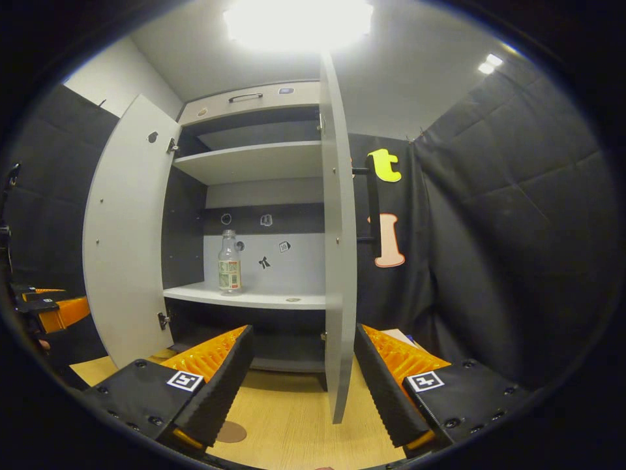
Where in the image do you see a bottle, and how far from the camera (in inches)?
=> (229, 262), 20 inches
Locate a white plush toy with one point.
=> I can't spot any white plush toy.
Give the pixel coordinates of a black bar handle.
=> (372, 195)
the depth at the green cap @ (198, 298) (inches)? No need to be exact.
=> I don't see a green cap.
